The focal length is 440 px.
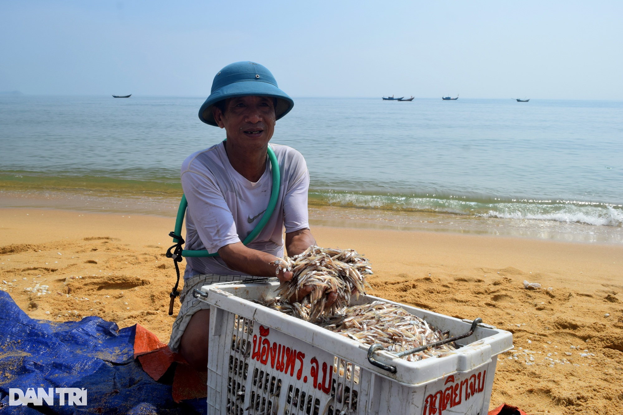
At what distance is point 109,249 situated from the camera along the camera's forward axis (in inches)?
209

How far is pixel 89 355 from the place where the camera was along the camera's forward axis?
9.40ft

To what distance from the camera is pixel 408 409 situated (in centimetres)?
145

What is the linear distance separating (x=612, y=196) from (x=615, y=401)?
1003 cm

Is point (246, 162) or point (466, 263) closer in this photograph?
point (246, 162)

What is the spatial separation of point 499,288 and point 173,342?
10.7 feet

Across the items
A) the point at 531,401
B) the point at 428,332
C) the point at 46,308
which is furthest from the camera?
the point at 46,308

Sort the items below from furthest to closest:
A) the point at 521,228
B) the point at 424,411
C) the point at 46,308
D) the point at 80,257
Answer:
the point at 521,228
the point at 80,257
the point at 46,308
the point at 424,411

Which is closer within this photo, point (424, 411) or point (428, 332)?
point (424, 411)

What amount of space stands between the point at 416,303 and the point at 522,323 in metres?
0.89

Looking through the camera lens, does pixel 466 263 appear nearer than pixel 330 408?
No

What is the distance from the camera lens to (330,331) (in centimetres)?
168

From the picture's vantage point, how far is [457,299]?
4.20m

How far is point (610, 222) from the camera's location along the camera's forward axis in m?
8.59

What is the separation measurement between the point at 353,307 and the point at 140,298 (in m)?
2.43

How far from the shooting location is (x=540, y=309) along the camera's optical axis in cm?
395

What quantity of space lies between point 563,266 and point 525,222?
3.26m

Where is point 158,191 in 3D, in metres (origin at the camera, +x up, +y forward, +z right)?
(0.38, 10.89, -3.75)

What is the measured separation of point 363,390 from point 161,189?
10455 millimetres

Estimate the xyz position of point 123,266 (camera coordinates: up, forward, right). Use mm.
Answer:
(-622, 4691, -1983)

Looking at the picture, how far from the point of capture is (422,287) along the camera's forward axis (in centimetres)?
449

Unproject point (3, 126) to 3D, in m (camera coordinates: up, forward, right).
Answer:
(5.07, 27.66, -19.16)

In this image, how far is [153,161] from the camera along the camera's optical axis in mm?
14750
